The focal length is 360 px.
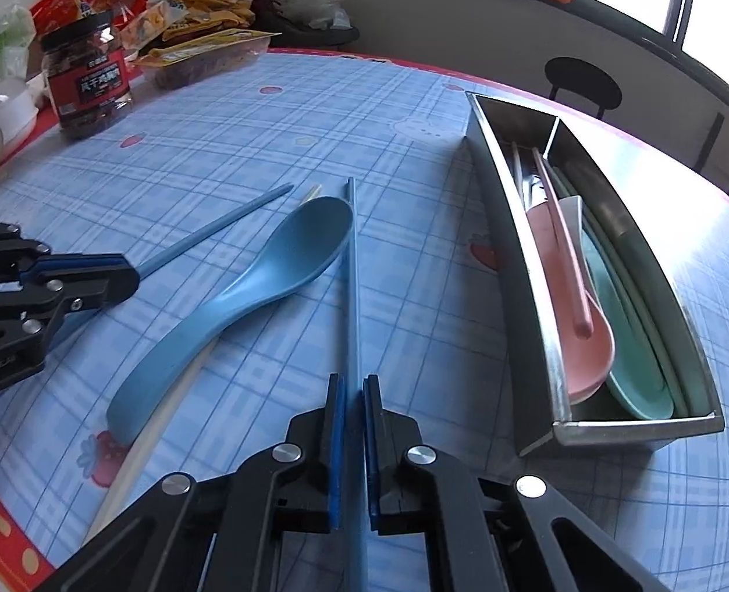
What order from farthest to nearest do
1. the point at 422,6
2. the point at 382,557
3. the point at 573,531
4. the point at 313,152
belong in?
the point at 422,6 > the point at 313,152 > the point at 382,557 > the point at 573,531

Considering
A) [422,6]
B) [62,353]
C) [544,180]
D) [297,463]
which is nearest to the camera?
[297,463]

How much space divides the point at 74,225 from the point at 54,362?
0.373 ft

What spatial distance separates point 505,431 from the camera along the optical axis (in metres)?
0.125

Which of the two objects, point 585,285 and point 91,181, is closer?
point 585,285

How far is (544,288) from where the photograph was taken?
11.9cm

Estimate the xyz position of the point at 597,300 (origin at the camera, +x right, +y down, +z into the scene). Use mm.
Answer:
(108, 2, 140)

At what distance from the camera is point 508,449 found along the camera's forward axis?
121 millimetres

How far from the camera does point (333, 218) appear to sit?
167mm

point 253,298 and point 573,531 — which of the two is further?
point 253,298

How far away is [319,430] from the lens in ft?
0.293

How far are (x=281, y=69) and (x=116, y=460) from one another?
1.550 ft

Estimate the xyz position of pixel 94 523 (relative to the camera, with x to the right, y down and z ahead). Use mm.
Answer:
(-99, 86, 84)

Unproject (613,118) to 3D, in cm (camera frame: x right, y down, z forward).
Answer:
(87.2, -60.8, 90.6)

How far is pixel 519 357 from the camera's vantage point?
0.131m

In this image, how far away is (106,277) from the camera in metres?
0.133

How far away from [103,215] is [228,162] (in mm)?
99

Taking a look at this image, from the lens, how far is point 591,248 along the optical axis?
0.171m

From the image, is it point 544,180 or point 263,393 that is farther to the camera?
point 544,180

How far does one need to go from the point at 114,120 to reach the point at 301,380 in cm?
37.6

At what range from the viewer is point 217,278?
164 mm

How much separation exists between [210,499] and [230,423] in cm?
5.7

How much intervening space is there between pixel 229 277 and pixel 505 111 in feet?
0.860
